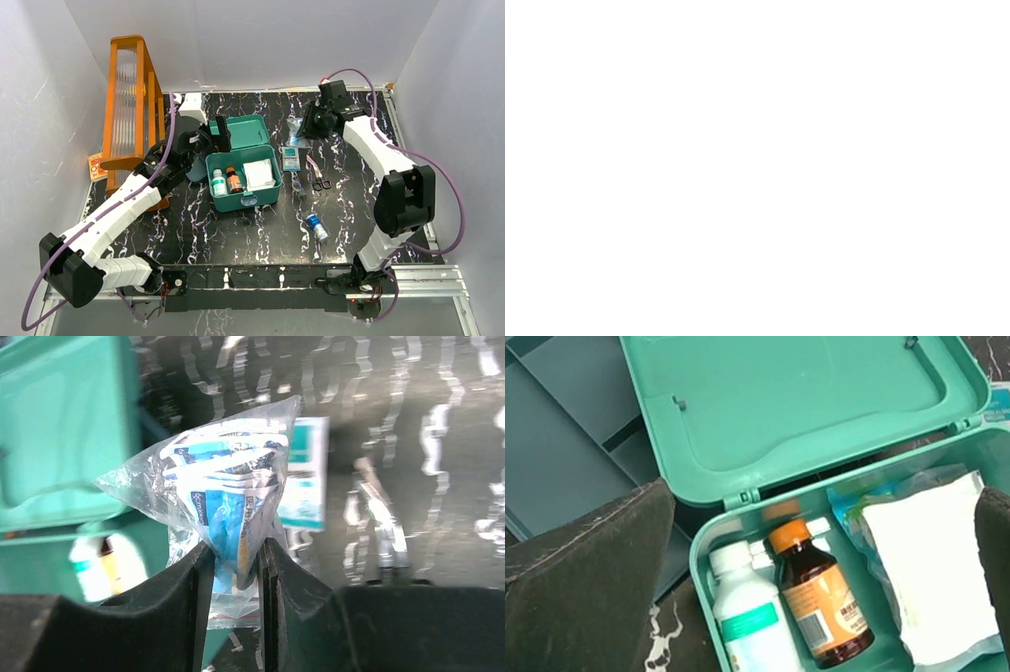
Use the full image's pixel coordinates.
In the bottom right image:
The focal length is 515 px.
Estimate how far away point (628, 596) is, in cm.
11.9
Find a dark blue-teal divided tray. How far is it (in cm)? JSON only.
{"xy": [522, 417], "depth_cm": 37.5}
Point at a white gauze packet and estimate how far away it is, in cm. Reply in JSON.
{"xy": [934, 574], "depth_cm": 35.1}
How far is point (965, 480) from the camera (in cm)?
36.3
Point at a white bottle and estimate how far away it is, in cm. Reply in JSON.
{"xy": [751, 620], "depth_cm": 32.6}
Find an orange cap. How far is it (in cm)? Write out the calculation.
Pixel: (789, 535)
Endpoints: (771, 544), (806, 526)
Span in pixels = sqrt((806 - 771)^2 + (544 - 526)^2) = 39 px
Physical span ≈ 2.7 cm
Depth = focal length * physical span / span in pixels = 515 * 2.7 / 39 = 35.7 cm
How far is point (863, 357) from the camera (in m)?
0.363
